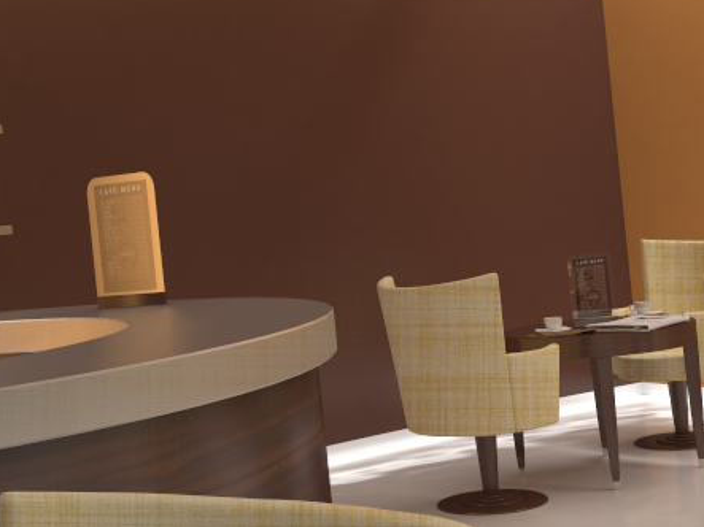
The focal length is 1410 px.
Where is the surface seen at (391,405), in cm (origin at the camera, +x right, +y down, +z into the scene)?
(21, 78, 777)

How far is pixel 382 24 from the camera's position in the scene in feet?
25.6

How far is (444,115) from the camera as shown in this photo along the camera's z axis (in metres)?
8.05

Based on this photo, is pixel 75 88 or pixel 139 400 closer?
pixel 139 400

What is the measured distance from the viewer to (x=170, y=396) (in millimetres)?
2544

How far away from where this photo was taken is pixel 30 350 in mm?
4205

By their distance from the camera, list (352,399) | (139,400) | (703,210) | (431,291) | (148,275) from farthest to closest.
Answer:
(703,210) → (352,399) → (431,291) → (148,275) → (139,400)

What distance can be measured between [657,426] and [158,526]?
20.8 feet

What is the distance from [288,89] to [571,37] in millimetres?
2084

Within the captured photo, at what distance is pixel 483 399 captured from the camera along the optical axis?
5.87 m

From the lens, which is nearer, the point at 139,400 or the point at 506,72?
the point at 139,400

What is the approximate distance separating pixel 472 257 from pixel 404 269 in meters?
0.49

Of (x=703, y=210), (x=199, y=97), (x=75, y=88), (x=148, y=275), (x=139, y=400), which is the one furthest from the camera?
(x=703, y=210)

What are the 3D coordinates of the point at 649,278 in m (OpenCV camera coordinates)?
(1.55, 0.08, 7.60)

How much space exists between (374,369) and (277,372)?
487cm

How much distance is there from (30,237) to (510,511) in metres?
2.40

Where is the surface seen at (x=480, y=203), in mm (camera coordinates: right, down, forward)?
(732, -344, 8179)

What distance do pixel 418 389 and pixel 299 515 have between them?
4.30 m

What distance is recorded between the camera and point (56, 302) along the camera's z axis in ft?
20.6

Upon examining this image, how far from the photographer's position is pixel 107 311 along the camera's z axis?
13.8ft

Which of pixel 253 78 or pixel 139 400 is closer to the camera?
pixel 139 400

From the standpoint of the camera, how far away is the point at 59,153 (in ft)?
20.8

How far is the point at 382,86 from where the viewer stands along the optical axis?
779 cm
